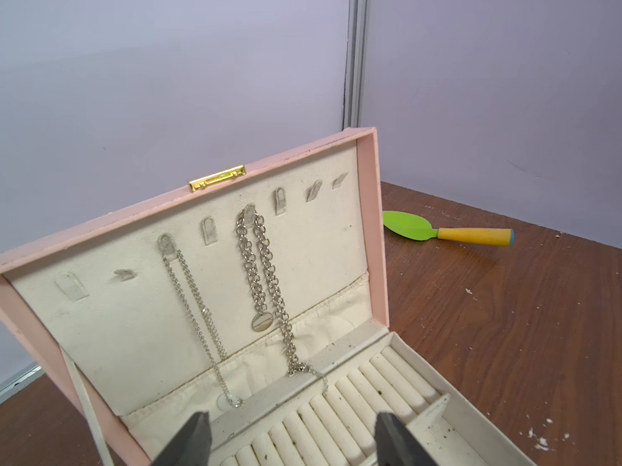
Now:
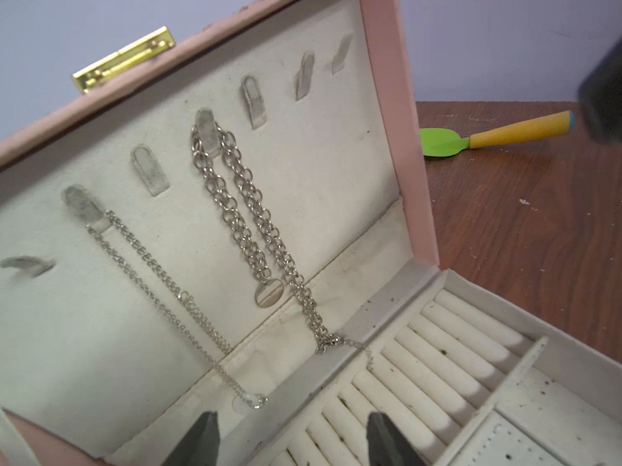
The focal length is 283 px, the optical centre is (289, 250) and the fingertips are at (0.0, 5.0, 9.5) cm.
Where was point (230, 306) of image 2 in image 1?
[233, 325]
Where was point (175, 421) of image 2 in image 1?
[176, 401]
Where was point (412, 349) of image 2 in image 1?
[357, 386]
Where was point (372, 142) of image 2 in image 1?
[352, 233]
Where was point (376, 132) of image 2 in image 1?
[356, 227]
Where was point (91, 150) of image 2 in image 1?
[179, 214]
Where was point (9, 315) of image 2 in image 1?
[100, 302]
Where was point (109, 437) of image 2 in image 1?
[129, 403]
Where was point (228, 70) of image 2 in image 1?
[269, 181]
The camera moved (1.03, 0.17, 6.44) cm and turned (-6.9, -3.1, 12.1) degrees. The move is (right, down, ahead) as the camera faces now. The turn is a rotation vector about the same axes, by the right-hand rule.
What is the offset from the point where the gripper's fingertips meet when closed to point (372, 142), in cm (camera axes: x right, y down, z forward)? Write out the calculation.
In image 1: (352, 233)
Lens distortion: small, but non-square pixels can throw off triangulation
Depth by eye ≈ 20.3 cm
Right of the camera ≈ 6.0 cm
Down from the camera ≈ -7.2 cm
From the fingertips = (right, down, depth) − fingertips = (6.0, -7.2, 20.3) − (0.0, 5.0, 9.5) = (6.0, -12.2, 10.8) cm
Between the fingers? no
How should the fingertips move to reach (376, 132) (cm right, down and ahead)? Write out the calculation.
In image 1: (356, 227)
Lens distortion: small, but non-square pixels can throw off triangulation
Depth by eye ≈ 20.2 cm
Right of the camera ≈ 6.3 cm
Down from the camera ≈ -7.9 cm
From the fingertips = (right, down, depth) − fingertips = (6.3, -7.9, 20.2) − (0.0, 5.0, 9.5) = (6.3, -12.9, 10.7) cm
Between the fingers? no
